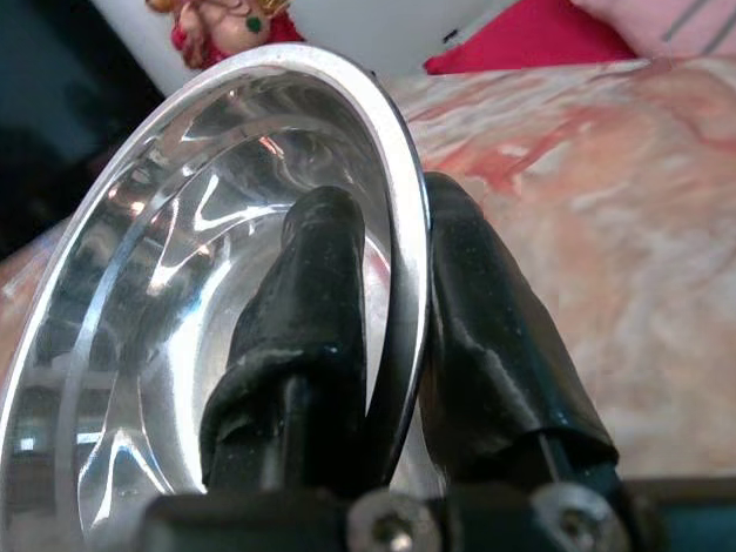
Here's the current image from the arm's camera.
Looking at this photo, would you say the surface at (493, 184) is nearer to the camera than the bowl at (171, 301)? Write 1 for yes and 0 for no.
0
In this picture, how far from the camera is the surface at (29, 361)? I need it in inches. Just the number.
6.1
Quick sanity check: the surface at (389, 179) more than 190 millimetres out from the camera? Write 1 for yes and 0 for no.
0
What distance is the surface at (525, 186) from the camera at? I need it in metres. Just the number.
0.269
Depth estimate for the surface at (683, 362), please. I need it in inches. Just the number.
6.2
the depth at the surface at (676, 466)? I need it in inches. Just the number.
5.4
